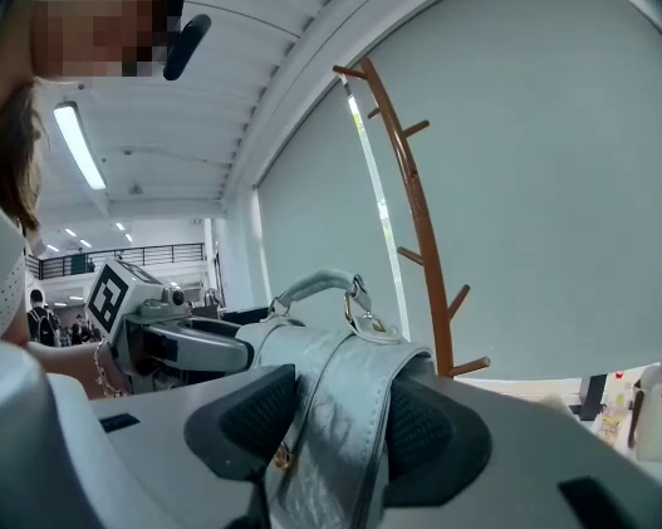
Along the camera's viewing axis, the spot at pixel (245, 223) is 2.4 m out.
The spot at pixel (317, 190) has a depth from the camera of 1.4 m.
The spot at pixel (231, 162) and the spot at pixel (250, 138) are 0.7 m apart.
